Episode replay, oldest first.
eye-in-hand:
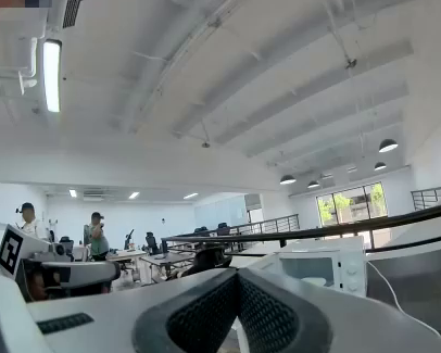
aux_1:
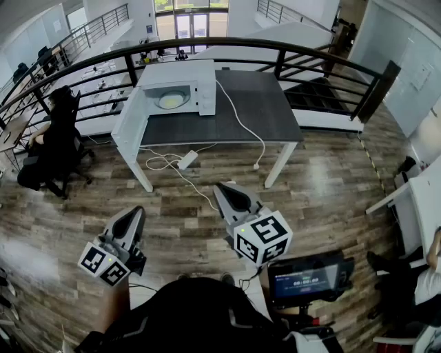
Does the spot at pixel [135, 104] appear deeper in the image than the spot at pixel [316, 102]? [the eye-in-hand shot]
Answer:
No.
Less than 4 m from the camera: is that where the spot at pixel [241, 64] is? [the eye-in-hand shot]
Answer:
Yes.
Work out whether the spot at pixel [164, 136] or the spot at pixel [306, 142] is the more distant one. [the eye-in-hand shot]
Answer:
The spot at pixel [306, 142].
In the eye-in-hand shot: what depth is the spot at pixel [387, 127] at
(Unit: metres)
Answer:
3.9 m.
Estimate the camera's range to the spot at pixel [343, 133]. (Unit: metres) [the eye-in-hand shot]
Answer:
4.8 m.
